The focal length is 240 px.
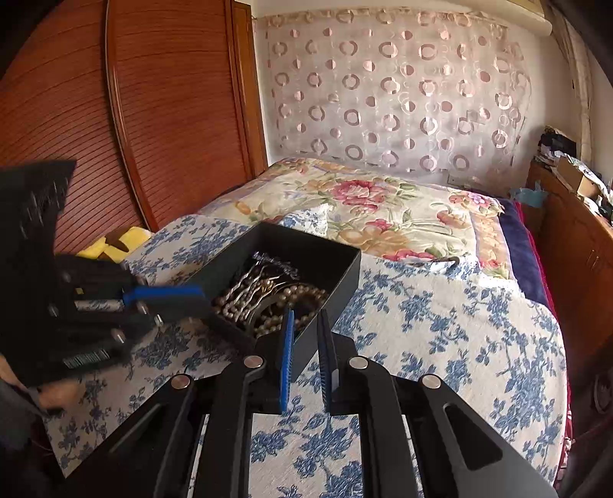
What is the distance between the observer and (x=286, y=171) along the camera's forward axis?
126.7cm

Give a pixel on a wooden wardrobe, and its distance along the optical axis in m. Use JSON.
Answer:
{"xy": [152, 114], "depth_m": 0.665}

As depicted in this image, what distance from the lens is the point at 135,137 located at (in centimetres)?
64.0

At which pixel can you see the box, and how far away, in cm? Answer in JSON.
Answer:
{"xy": [341, 283], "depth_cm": 19.4}

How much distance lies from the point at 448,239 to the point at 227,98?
1.248 meters

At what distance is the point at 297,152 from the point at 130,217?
1734 millimetres

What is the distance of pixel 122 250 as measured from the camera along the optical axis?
1.744ft

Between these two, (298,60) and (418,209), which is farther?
(298,60)

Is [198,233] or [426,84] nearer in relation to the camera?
[198,233]

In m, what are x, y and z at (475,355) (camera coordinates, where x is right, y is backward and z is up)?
(0.165, -0.171, -0.094)

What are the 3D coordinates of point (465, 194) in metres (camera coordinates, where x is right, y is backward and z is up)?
(0.863, -1.027, 0.347)

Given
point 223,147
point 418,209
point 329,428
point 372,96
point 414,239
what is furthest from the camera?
point 372,96

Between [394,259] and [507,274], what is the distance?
1.448 ft

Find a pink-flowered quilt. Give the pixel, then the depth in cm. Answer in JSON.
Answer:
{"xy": [367, 203], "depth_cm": 100.2}

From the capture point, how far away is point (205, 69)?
2.590 ft

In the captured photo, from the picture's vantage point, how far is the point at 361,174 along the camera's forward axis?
1266 mm

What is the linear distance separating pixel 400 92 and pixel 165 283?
1969mm

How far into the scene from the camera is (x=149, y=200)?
0.795 meters

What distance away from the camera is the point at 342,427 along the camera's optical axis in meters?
0.147

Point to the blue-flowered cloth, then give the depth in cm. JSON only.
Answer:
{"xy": [441, 326], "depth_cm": 20.5}

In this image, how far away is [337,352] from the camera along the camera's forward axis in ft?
0.291
